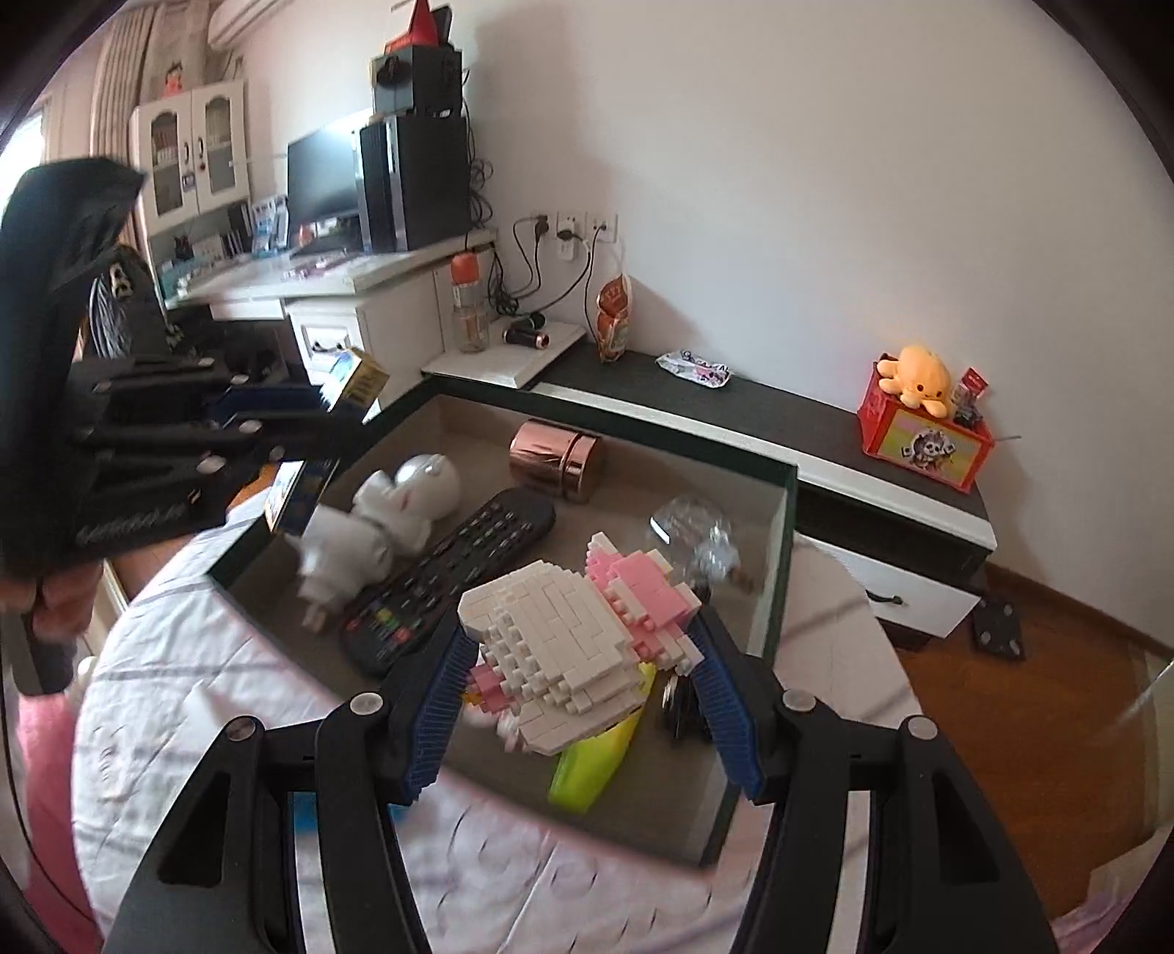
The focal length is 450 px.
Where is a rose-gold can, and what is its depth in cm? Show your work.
Position in the image: (560, 461)
Opposite edges: (547, 491), (566, 428)
Size in the image = sqrt((566 - 547)^2 + (491 - 428)^2) = 66 px
Actual size: about 4.3 cm
Distance = focal length * actual size / size in the image = 450 * 4.3 / 66 = 29.3 cm
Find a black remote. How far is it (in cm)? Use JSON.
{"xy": [389, 617], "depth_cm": 22.0}
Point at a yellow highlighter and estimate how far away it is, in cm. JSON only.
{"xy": [585, 770], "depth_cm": 16.5}
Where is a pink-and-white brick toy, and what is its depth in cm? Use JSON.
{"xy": [564, 641], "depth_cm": 8.9}
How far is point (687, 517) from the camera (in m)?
0.266
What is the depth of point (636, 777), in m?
0.175
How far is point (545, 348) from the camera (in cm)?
111.7
